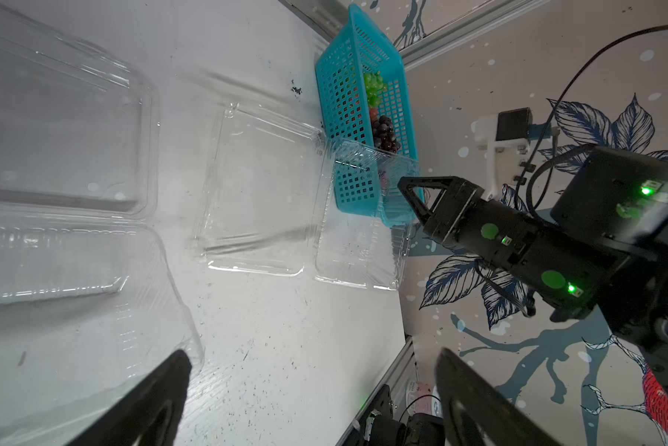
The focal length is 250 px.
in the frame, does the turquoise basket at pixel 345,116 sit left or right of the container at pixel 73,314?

Right.

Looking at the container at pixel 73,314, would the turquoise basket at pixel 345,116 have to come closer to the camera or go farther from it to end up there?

Closer.

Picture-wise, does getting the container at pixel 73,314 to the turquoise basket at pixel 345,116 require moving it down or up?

Up.

